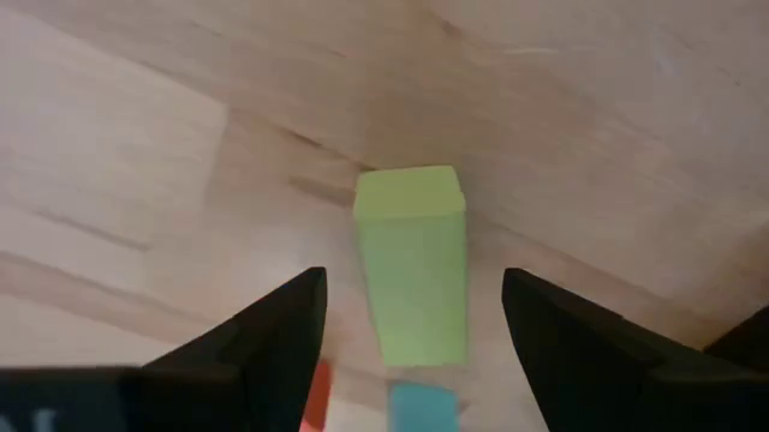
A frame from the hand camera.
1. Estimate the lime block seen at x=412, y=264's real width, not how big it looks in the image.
28 millimeters.
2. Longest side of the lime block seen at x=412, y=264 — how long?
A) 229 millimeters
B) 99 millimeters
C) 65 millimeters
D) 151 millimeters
C)
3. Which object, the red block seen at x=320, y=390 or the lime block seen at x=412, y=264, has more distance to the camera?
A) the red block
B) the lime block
A)
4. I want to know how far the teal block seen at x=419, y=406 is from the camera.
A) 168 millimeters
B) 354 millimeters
A)
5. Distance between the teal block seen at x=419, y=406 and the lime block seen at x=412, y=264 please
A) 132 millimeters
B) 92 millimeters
B)
